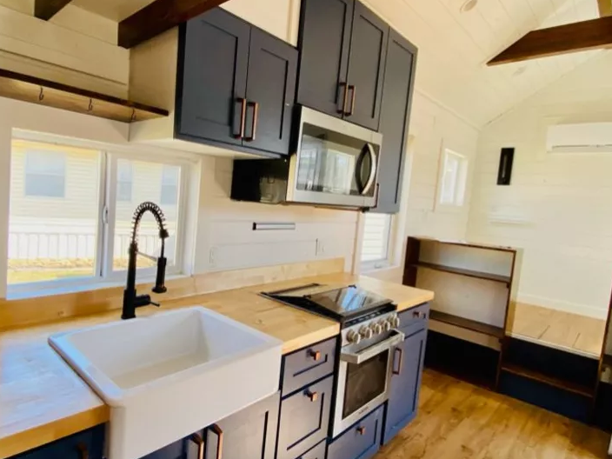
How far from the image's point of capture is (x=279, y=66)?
5.43 feet

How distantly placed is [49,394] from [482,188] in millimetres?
5257

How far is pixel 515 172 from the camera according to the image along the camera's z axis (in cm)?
487

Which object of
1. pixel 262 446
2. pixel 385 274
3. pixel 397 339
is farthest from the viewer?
pixel 385 274

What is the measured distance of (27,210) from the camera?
1491 millimetres

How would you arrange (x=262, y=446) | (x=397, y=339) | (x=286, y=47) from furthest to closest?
(x=397, y=339) → (x=286, y=47) → (x=262, y=446)

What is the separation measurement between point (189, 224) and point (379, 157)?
119 centimetres

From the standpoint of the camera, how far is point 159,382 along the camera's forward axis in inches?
40.4

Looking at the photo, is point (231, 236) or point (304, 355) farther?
point (231, 236)

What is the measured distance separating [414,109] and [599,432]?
289 cm

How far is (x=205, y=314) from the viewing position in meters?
1.64

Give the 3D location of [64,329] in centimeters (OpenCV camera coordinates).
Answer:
(-89, 37, 140)

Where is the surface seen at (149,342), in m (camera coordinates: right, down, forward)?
(-0.63, 0.45, 1.52)

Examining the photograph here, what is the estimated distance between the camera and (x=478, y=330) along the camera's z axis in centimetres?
321

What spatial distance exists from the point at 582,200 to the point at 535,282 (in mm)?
1137

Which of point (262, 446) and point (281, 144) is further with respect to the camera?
point (281, 144)

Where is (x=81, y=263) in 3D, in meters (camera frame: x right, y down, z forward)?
(-0.99, 0.15, 1.66)

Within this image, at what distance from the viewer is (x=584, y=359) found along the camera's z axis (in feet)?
9.64

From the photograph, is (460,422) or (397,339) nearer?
(397,339)

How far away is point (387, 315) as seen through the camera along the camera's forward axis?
6.50 feet

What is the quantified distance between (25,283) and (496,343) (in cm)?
328

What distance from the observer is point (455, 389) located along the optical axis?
3.14 metres

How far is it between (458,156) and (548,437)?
3.15 meters
